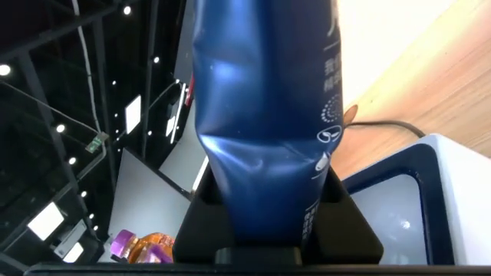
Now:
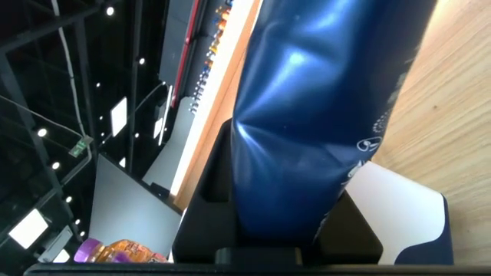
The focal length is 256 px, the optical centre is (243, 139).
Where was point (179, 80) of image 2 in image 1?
[193, 78]
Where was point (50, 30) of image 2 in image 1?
[70, 29]
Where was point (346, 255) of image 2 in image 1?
on the gripper
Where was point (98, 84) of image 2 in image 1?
[114, 82]
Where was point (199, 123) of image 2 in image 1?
hidden
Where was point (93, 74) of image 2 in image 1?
[109, 72]
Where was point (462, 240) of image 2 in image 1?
out of view
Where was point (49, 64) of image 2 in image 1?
[68, 62]
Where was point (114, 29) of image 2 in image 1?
[130, 28]
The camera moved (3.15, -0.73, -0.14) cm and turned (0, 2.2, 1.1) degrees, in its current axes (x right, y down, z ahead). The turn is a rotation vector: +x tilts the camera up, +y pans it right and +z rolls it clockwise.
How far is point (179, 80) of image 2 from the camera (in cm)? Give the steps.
Same point in image 1: (193, 78)
Lens distortion: small
With the camera's turn undone = (193, 78) rotated by (0, -2.2, -1.1) degrees = (182, 79)
Parallax in x = 182 - 179 = 3 px, too small to triangulate
Estimated depth ≈ 236.4 cm
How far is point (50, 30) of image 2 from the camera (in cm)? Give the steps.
Same point in image 1: (70, 29)
Lens distortion: small
With the camera's turn undone = (70, 29) rotated by (0, -2.2, -1.1) degrees = (53, 29)
Parallax in x = 53 - 50 = 3 px, too small to triangulate
Estimated depth ≈ 291.7 cm
